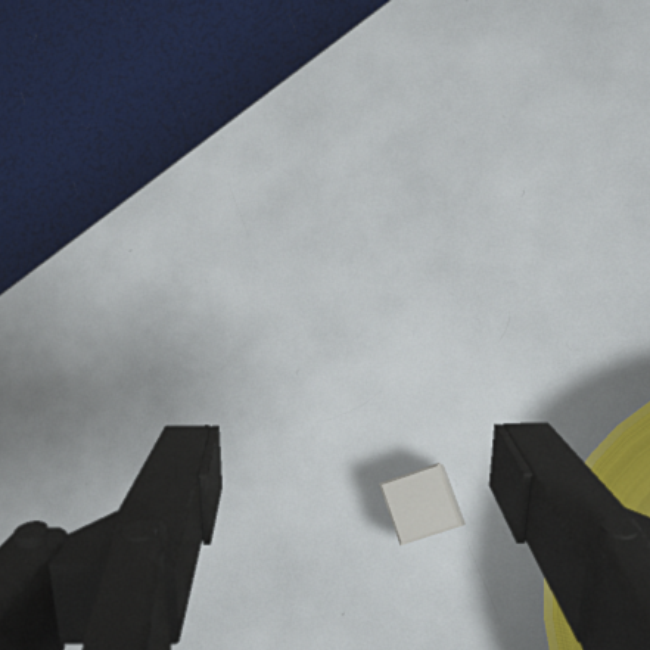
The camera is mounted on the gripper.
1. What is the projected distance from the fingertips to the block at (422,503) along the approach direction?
Approx. 12.8cm.
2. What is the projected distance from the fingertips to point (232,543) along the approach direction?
Approx. 16.1cm.
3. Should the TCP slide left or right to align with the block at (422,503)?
Right.
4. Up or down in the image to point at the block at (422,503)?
Down.
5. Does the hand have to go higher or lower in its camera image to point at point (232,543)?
Down.
